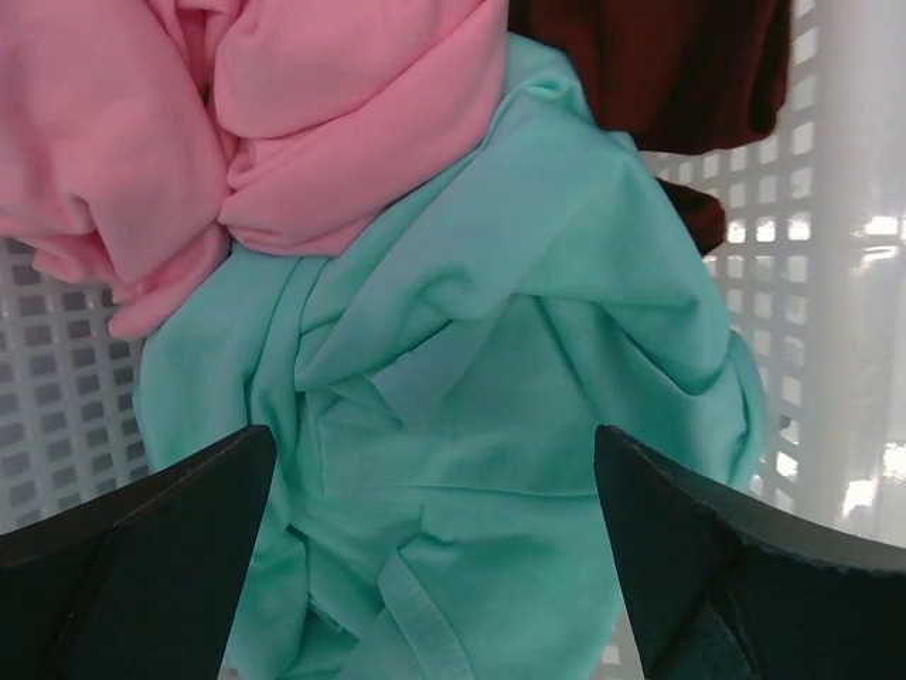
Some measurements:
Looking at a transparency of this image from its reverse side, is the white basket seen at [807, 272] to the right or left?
left

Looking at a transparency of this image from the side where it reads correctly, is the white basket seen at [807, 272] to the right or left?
right

